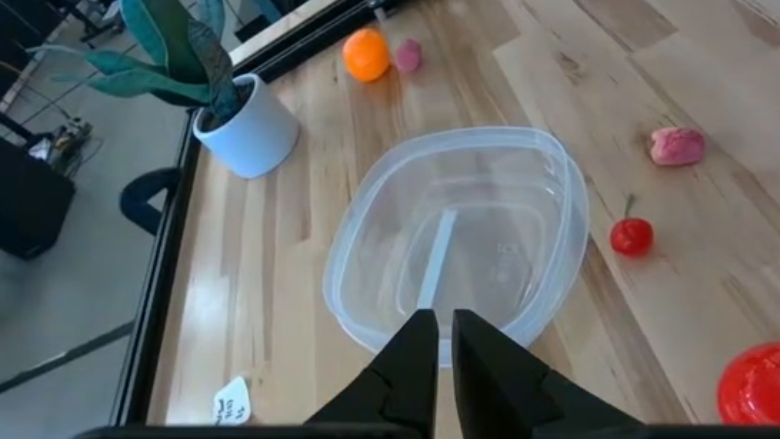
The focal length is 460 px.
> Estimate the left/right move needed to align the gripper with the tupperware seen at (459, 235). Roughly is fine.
3 cm right
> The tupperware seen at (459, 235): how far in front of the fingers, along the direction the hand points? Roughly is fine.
Roughly 24 cm
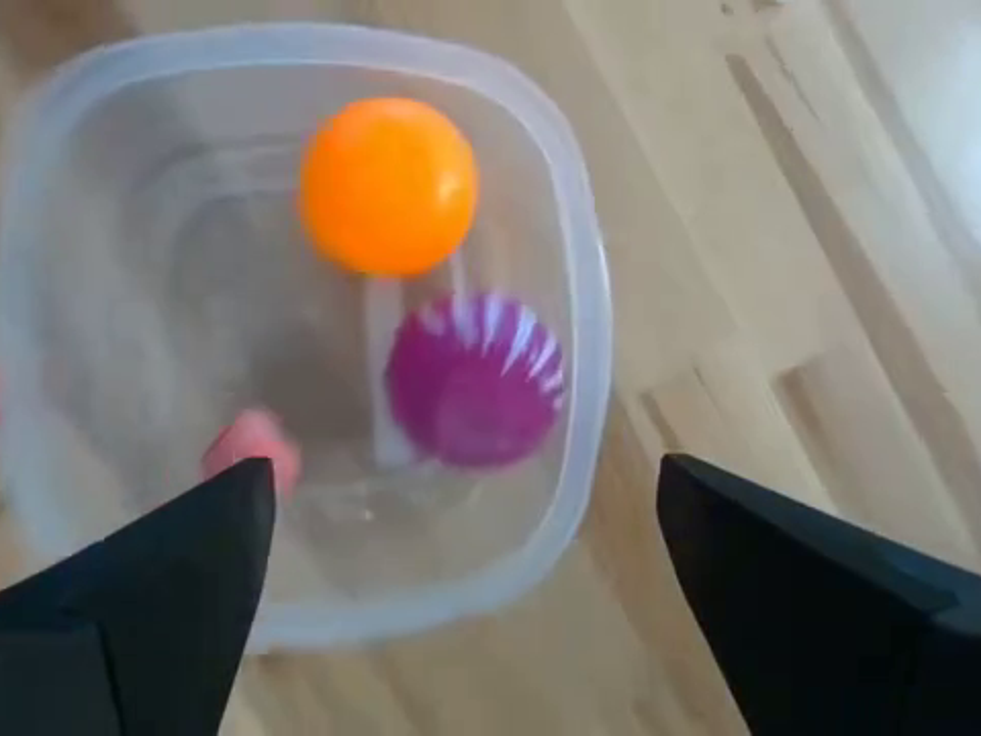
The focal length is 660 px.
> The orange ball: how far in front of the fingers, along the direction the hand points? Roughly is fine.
Roughly 9 cm
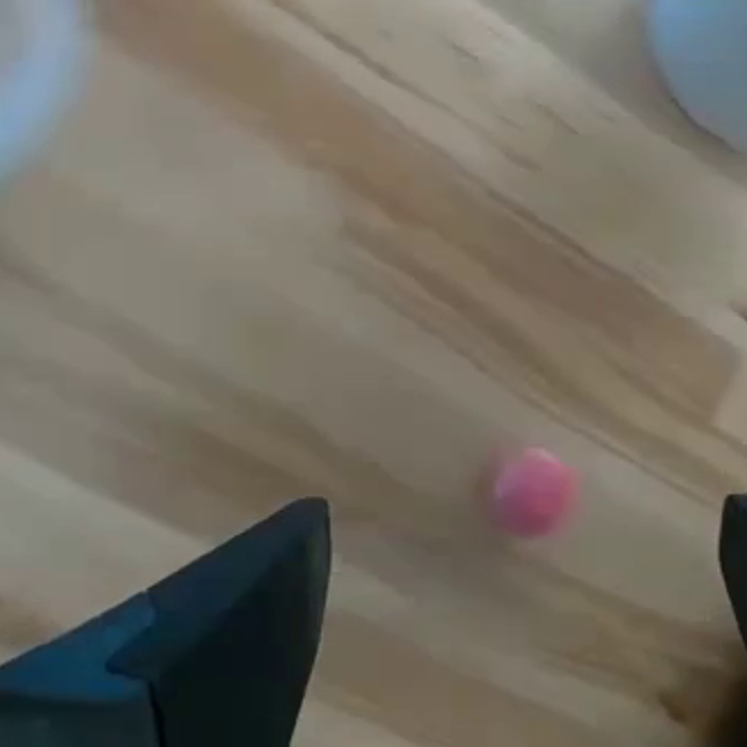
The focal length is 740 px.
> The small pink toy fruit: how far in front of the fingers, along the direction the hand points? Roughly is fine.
Roughly 16 cm
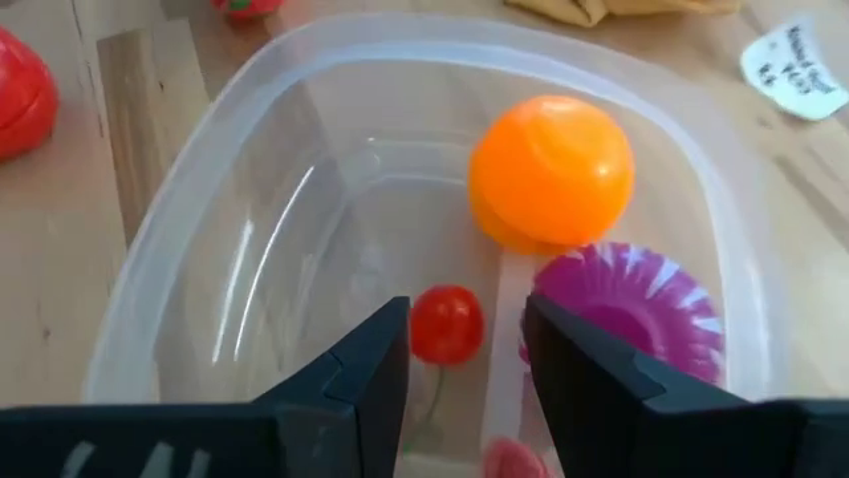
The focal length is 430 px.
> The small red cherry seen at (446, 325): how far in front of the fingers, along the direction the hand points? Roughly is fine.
Roughly 2 cm
